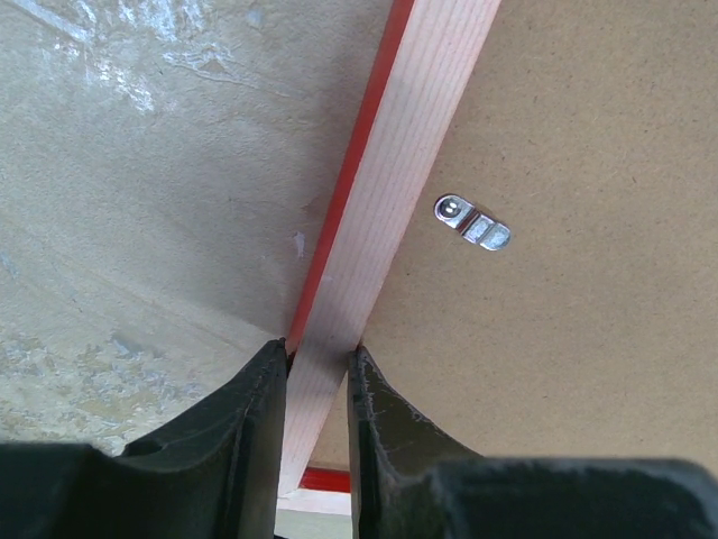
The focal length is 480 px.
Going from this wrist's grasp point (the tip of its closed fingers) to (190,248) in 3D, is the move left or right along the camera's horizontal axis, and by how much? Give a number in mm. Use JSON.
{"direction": "left", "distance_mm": 35}

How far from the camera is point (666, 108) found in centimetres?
11.5

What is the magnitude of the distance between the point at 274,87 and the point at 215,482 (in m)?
0.09

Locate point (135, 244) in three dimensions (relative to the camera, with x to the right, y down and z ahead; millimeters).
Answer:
(-62, -7, 132)

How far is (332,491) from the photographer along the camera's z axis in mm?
185

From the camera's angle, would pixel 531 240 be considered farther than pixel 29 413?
No

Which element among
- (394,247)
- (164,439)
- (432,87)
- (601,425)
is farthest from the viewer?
(601,425)

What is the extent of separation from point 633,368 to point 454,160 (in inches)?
4.16

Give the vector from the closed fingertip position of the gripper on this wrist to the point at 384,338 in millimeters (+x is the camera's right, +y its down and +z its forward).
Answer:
(20, -4, 3)

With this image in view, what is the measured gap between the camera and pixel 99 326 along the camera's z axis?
147 mm

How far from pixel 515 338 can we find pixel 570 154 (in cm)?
6.1

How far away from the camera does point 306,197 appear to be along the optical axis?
0.419 feet

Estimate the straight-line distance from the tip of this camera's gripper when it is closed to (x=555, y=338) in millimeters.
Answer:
76

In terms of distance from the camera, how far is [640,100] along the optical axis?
0.11 meters

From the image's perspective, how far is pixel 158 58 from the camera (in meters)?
0.11

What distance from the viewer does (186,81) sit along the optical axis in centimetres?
10.9

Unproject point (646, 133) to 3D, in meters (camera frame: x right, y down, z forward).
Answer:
(0.070, -0.033, 0.118)

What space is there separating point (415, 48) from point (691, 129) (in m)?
0.07

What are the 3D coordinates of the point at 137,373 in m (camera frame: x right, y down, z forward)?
(-0.075, 0.035, 0.159)

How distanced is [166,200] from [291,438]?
84 millimetres

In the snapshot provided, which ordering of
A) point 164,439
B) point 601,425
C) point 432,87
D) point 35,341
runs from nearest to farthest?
point 164,439 → point 432,87 → point 35,341 → point 601,425

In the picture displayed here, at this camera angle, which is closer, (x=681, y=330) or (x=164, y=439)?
(x=164, y=439)

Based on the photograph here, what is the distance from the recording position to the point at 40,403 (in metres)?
0.16

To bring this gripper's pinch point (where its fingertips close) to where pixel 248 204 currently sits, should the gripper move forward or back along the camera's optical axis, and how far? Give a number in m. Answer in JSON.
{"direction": "back", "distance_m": 0.019}

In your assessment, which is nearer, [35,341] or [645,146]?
[645,146]

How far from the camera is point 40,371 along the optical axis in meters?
0.15

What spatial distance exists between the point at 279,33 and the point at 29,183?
7.4 cm
